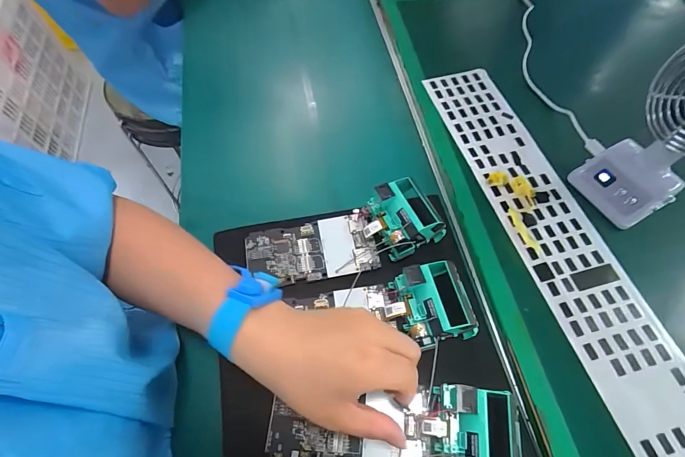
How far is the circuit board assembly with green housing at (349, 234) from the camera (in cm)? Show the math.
Edges: (246, 267), (429, 200)
True size: about 19.2 cm
Apparent size = sqrt((429 - 246)^2 + (267 - 200)^2) = 195 px
Focal length: about 330 px
Distance from the camera = focal length * true size / apparent size = 330 * 19.2 / 195 = 32.5 cm
